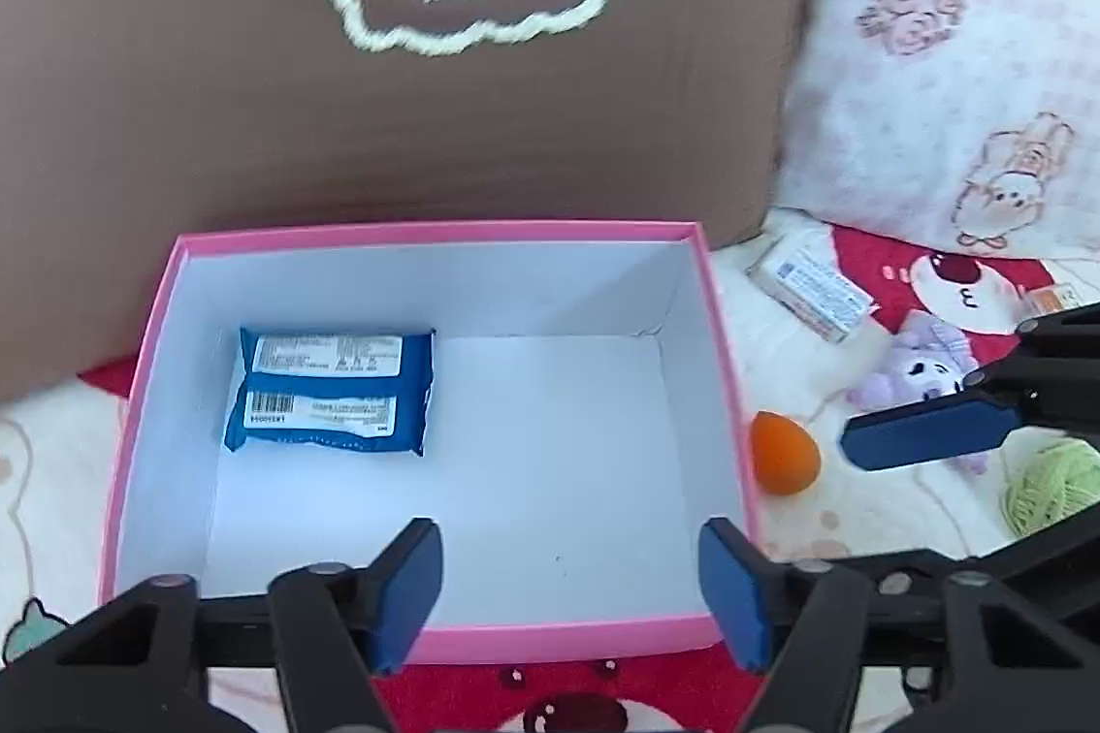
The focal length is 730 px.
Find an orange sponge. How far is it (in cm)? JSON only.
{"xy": [785, 452], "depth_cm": 39.8}
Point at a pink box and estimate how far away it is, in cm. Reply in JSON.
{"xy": [140, 389], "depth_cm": 30.6}
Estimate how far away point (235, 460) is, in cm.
39.5
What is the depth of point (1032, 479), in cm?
38.5
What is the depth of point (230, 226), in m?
0.373
